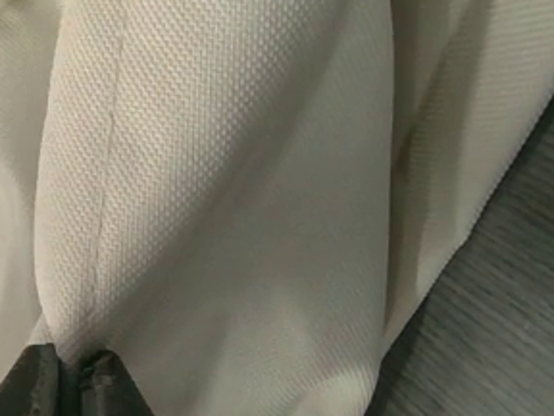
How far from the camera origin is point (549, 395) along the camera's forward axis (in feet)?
0.549

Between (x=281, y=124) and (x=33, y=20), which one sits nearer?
(x=281, y=124)

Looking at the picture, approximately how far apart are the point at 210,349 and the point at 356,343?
32mm

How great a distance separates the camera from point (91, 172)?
129mm

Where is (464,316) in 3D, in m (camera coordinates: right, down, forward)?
(0.037, 0.022, 0.180)

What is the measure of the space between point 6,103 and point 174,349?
9.6 cm

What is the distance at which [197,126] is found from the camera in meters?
0.126

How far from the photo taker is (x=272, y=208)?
14.7 cm

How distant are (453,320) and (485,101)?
5.1 cm

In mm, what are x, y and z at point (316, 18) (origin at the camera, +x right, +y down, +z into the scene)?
(5, -28, 128)

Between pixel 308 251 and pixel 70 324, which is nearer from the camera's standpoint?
pixel 70 324

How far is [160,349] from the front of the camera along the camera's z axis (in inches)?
5.81

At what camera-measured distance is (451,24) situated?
154 millimetres

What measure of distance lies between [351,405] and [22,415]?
0.096m

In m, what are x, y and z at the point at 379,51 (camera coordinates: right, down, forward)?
(0.016, -0.026, 0.146)

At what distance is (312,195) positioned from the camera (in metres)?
0.151

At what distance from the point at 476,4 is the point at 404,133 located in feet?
0.096

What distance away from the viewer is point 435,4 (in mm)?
155

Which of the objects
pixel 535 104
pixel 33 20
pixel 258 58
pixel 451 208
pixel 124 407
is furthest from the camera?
pixel 33 20

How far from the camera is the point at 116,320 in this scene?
133 millimetres

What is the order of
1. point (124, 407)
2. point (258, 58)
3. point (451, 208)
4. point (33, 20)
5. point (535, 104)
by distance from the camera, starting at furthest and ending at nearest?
point (33, 20) → point (451, 208) → point (535, 104) → point (258, 58) → point (124, 407)
